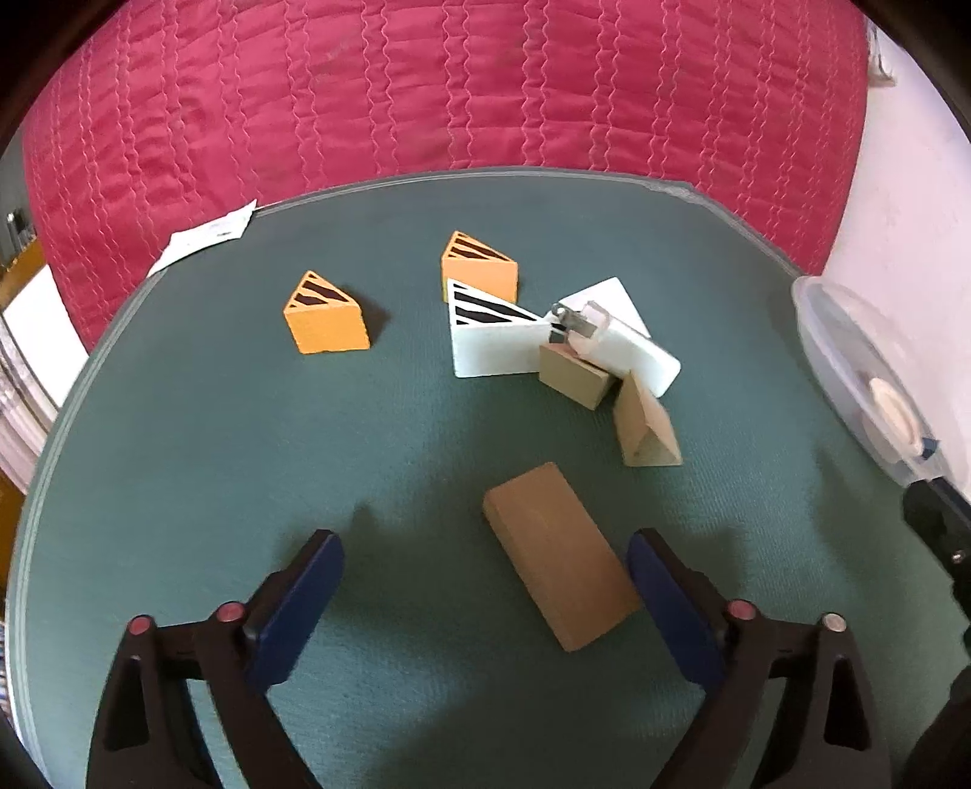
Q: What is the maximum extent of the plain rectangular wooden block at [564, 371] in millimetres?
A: 33 mm
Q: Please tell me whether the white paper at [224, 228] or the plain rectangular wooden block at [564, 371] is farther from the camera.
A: the white paper
